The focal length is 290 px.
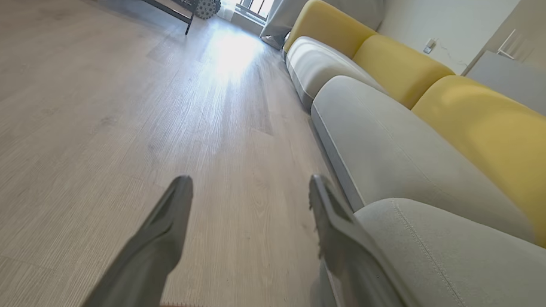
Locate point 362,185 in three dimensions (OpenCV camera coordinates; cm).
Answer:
(32.6, 11.9, 109.9)

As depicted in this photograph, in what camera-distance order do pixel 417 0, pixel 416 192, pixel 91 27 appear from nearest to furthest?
1. pixel 416 192
2. pixel 91 27
3. pixel 417 0

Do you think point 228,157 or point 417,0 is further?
point 417,0

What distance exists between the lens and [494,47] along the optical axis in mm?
1934

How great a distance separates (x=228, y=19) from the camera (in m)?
3.347

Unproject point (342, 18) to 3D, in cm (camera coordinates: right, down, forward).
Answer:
(64.3, -125.3, 271.4)

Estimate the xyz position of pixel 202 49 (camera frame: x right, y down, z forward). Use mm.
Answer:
(-490, -720, 1989)

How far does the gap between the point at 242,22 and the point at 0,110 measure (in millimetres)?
3058

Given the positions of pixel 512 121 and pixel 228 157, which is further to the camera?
pixel 512 121

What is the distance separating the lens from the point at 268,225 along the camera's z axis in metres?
0.876

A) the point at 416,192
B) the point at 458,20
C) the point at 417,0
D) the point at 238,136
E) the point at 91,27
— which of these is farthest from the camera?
the point at 417,0

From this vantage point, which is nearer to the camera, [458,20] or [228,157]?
[228,157]

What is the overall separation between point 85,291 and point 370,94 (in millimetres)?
1416

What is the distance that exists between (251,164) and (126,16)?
1.434m

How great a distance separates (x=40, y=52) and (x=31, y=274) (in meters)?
0.924

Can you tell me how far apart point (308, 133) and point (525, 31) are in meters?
1.606

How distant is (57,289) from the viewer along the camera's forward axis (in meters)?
0.477

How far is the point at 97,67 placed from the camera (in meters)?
1.135

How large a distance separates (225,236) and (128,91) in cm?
71.3

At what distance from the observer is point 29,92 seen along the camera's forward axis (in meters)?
0.826

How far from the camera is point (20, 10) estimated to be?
1.208 metres

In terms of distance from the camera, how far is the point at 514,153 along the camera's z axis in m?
1.215

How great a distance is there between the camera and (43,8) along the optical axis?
4.395 ft
